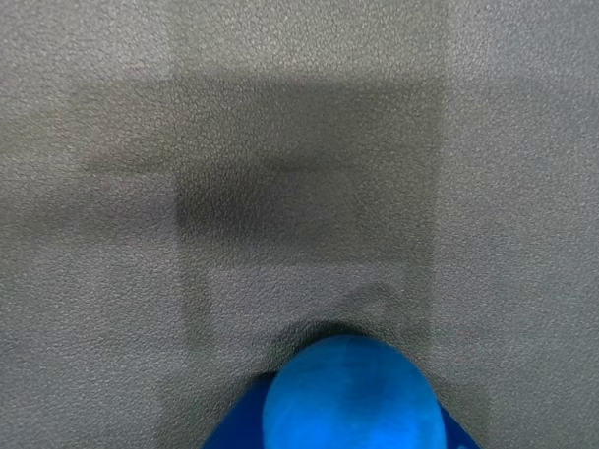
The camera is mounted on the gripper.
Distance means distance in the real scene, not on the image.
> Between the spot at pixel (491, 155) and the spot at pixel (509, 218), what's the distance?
1.7 centimetres
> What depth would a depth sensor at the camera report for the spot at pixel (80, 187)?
7.5 centimetres
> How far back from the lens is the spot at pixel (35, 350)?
8.0 centimetres
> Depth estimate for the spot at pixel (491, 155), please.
8.1 centimetres
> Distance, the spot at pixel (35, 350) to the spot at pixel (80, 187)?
4.1 centimetres
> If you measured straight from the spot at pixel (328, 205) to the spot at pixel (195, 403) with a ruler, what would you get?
6.0 centimetres
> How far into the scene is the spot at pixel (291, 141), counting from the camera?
7.7 centimetres
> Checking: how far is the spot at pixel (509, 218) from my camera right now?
8.5 centimetres
